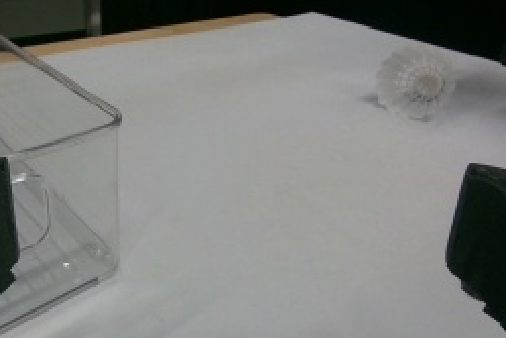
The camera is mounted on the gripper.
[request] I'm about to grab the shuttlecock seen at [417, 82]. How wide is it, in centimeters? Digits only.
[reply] 6.1
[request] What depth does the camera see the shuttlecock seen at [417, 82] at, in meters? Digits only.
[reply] 0.396
